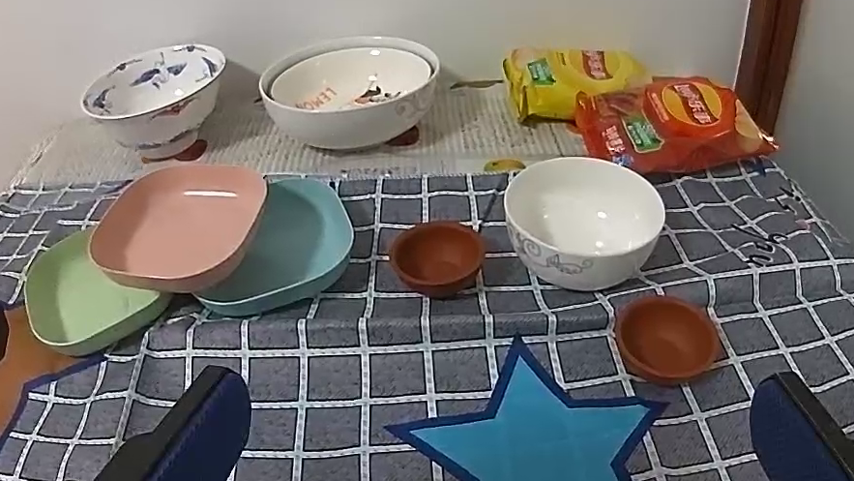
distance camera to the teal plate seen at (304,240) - 19.2 in
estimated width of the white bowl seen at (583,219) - 4.7 in
